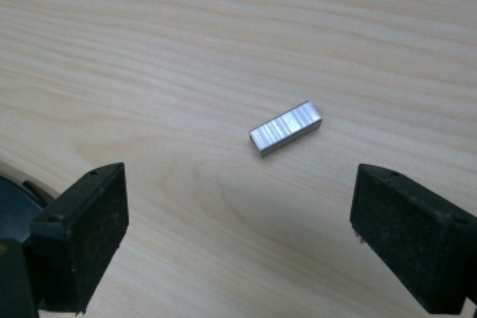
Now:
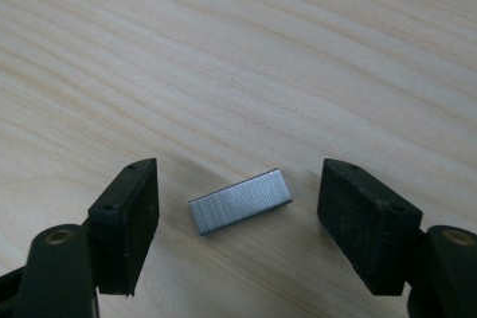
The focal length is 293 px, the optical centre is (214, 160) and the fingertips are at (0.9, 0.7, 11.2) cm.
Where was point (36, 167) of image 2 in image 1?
[135, 132]
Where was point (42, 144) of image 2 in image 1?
[137, 117]
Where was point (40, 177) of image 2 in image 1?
[139, 139]
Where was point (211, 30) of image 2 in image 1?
[245, 26]
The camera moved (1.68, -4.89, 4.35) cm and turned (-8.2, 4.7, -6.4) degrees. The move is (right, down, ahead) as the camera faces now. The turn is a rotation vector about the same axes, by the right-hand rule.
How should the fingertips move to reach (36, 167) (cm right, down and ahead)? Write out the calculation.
Same point in image 1: (135, 132)
Lens distortion: small
Without the rotation = (135, 132) rotated by (8.2, -4.7, 6.4) degrees = (112, 77)
Shift in y = 77 − 167 = -90 px
Pixels from centre = 77 − 160 = -83 px
Depth = (focal length × move down − pixels from centre × move ahead) ÷ shift = (293 × (-4.89) − (-83) × 4.35) ÷ (-90) = (-1432.77 − (-361.05)) ÷ (-90) = -1071.72 ÷ (-90) = 11.9 cm
Right of the camera = (x − centre x) × depth ÷ focal length = (36 − 214) × 11.9 ÷ 293 = -7.2 cm
Down from the camera = (y − centre y) × depth ÷ focal length = (167 − 160) × 11.9 ÷ 293 = 0.3 cm
From the fingertips = (right, down, depth) − fingertips = (-7.2, 0.3, 11.9) − (0.9, 0.7, 11.2) = (-8.1, -0.4, 0.7) cm
Would closing now pinch that exact spot? no
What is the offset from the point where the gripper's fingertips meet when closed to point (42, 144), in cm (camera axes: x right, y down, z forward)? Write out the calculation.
Same point in image 1: (137, 117)
Lens distortion: small
Without the rotation = (137, 117) rotated by (8.2, -4.7, 6.4) degrees = (116, 61)
Shift in y = 61 − 144 = -83 px
Pixels from centre = 61 − 160 = -99 px
Depth = (focal length × move down − pixels from centre × move ahead) ÷ shift = (293 × (-4.89) − (-99) × 4.35) ÷ (-83) = (-1432.77 − (-430.65)) ÷ (-83) = -1002.12 ÷ (-83) = 12.1 cm
Right of the camera = (x − centre x) × depth ÷ focal length = (42 − 214) × 12.1 ÷ 293 = -7.1 cm
Down from the camera = (y − centre y) × depth ÷ focal length = (144 − 160) × 12.1 ÷ 293 = -0.7 cm
From the fingertips = (right, down, depth) − fingertips = (-7.1, -0.7, 12.1) − (0.9, 0.7, 11.2) = (-8.0, -1.4, 0.9) cm
Would closing now pinch that exact spot? no
